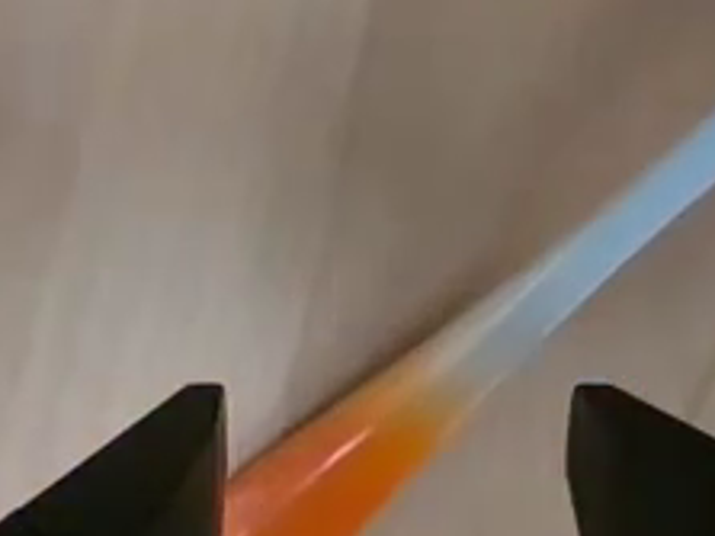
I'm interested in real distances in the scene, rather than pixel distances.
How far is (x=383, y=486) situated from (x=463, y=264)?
0.097ft

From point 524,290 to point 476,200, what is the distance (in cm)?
1.1

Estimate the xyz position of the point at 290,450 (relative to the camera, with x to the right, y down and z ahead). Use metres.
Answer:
(-0.008, 0.022, 0.128)

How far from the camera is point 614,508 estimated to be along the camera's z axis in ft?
0.311

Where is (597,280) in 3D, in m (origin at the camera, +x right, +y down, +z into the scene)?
(0.025, 0.001, 0.112)

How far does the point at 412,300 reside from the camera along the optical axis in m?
0.122

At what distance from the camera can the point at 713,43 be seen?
4.18 inches

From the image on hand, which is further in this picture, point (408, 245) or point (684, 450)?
point (408, 245)

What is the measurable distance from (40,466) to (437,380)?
0.056m

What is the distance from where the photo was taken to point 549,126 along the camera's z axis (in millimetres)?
111

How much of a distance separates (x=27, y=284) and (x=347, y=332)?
3.9cm

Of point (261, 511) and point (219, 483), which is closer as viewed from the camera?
point (219, 483)

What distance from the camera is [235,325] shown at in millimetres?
125

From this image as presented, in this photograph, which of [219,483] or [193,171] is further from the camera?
[193,171]

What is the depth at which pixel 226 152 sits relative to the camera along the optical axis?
0.376 feet

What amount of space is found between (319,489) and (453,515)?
2.0 cm

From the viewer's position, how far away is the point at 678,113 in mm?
110

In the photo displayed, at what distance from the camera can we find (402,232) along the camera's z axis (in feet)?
0.387

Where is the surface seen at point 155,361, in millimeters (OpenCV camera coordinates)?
(-25, 12, 128)

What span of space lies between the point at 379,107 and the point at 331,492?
0.158 ft

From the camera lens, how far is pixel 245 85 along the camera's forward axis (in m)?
0.111
